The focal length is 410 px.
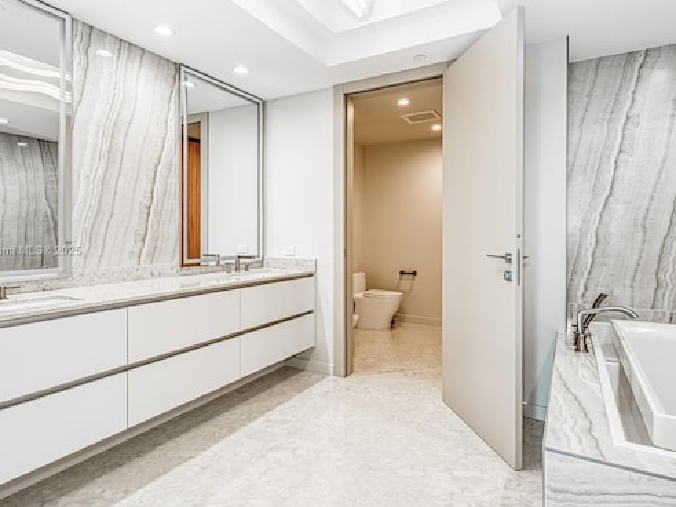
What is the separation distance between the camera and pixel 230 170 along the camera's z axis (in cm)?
320

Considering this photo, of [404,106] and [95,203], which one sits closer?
[95,203]

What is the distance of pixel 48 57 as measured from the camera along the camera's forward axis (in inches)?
80.5

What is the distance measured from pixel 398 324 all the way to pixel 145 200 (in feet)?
11.5

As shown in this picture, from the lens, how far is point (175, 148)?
2.73 metres

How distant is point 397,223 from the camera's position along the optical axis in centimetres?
529

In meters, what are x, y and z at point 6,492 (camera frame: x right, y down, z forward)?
(-1.33, 0.96, 1.67)

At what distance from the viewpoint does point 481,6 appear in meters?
2.20

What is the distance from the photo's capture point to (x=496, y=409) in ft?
6.73

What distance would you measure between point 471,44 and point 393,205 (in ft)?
9.78

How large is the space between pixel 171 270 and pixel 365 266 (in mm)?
3166

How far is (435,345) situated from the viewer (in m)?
4.16

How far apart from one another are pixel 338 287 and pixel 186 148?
1485 mm

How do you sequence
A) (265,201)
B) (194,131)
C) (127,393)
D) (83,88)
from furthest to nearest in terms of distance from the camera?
(265,201)
(194,131)
(83,88)
(127,393)

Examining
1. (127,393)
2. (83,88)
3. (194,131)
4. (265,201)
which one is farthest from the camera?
(265,201)

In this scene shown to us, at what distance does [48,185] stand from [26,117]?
326 millimetres

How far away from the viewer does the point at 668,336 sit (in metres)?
2.07

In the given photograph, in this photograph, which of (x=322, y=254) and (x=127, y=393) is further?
(x=322, y=254)

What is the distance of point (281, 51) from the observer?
254 cm

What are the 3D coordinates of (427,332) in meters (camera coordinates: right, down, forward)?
(1.04, 0.91, 4.70)

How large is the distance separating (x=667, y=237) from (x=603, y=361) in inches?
43.3

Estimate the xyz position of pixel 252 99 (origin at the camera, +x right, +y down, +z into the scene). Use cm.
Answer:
(-69, -125, 333)

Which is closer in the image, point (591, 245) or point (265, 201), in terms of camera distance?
point (591, 245)
